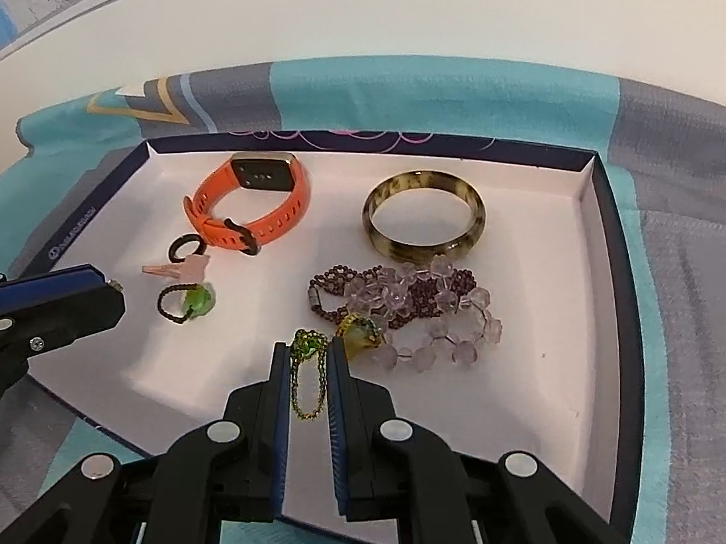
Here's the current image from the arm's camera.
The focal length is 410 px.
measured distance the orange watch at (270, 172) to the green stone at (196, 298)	8.7cm
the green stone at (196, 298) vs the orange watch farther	The orange watch
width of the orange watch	6.7cm
